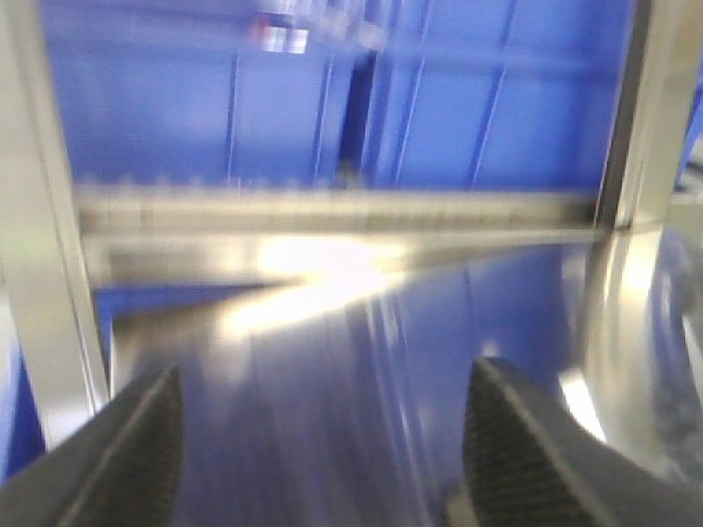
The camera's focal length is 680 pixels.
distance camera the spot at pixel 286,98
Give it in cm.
approx. 72.5cm
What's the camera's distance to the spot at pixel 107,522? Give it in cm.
approx. 8.1cm
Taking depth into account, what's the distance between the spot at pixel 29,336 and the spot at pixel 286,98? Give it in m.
approx. 0.349m
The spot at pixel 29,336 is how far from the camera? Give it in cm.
approx. 58.8cm
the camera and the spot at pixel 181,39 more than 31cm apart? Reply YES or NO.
YES
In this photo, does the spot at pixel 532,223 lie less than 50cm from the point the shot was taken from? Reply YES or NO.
NO
